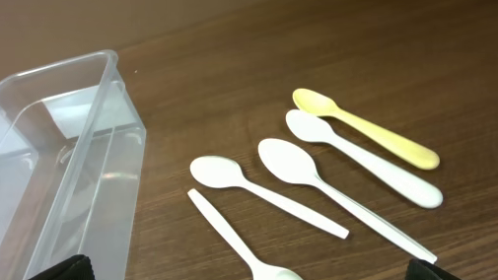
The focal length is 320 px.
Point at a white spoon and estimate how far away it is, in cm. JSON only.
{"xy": [309, 127], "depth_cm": 32.3}
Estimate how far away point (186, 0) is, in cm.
54.1
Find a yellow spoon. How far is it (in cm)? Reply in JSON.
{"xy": [312, 102], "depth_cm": 35.1}
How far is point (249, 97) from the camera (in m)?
0.39
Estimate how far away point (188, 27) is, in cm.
56.8
